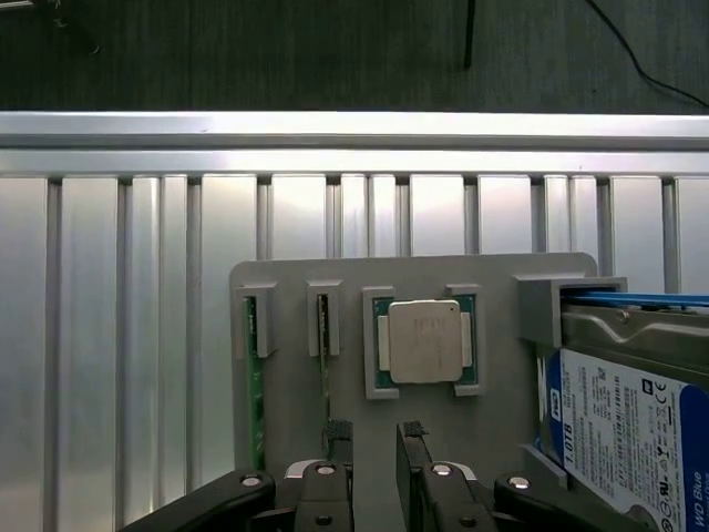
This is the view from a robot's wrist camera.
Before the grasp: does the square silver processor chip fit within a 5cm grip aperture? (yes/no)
Yes.
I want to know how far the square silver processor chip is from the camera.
Its depth is about 22.9cm.
